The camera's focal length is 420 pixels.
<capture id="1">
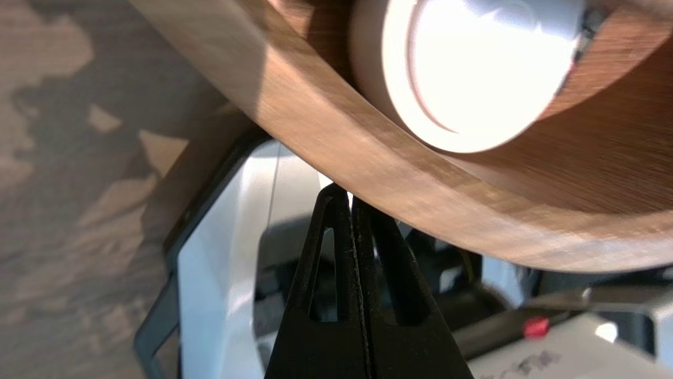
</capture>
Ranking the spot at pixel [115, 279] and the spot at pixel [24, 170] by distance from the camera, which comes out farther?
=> The spot at pixel [115, 279].
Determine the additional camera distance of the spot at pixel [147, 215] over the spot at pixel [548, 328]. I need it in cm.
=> Approximately 33.0 cm.
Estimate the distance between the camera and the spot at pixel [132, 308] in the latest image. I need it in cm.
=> Approximately 67.7 cm.
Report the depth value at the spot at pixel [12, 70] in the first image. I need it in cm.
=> Approximately 50.6 cm.
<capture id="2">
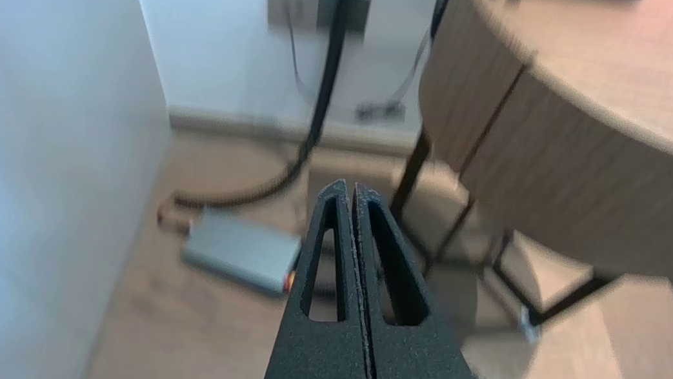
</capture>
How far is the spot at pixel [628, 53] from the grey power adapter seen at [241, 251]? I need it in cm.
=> Approximately 61.0 cm.
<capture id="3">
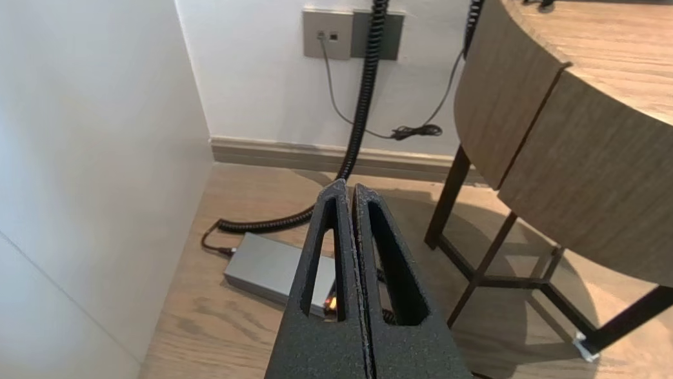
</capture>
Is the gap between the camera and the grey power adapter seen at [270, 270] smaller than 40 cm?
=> No.
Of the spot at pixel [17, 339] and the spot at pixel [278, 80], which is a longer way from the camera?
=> The spot at pixel [278, 80].
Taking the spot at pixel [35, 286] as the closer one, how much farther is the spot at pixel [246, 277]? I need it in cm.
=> Approximately 32.9 cm.
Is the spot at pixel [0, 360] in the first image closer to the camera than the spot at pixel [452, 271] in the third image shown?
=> Yes.
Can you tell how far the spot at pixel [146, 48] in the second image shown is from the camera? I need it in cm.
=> Approximately 76.9 cm.
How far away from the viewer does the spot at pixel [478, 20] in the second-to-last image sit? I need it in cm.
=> Approximately 36.3 cm.
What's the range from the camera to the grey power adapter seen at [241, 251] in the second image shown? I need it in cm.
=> Approximately 74.8 cm.
